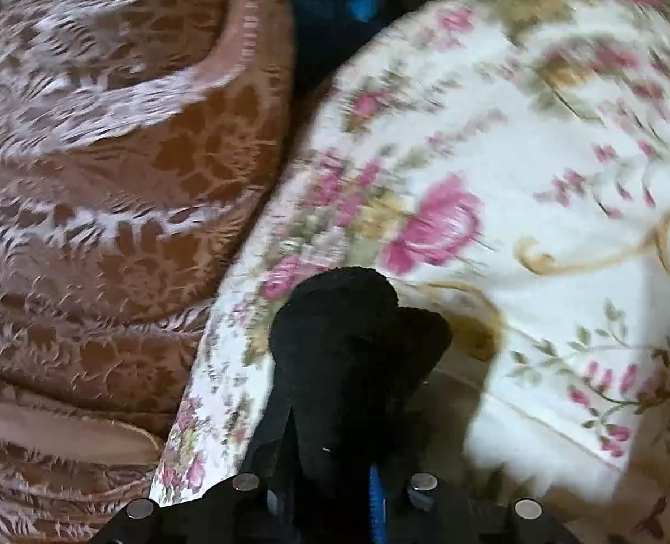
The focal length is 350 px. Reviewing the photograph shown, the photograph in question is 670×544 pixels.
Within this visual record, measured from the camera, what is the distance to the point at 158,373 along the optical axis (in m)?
0.546

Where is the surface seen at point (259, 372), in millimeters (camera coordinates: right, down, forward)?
(-69, 91, 303)

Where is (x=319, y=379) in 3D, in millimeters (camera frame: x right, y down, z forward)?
(-4, 30, 94)

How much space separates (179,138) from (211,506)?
417 millimetres

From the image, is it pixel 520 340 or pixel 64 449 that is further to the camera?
pixel 64 449

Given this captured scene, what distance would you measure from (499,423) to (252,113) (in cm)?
43.7

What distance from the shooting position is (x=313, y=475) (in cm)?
8.7

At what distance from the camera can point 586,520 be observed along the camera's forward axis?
0.061m

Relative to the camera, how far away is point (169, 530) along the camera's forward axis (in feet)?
0.187

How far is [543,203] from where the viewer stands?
121 millimetres

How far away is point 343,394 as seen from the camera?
92 mm

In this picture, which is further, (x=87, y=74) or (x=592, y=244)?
(x=87, y=74)

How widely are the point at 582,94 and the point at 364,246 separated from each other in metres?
0.168

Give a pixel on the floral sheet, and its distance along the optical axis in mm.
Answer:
(566, 164), 116 mm

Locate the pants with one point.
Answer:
(352, 335)

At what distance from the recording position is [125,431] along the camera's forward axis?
1.516 feet

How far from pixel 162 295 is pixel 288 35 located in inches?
18.20

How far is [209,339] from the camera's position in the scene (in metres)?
0.502

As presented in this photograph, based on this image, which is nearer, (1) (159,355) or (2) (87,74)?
(2) (87,74)
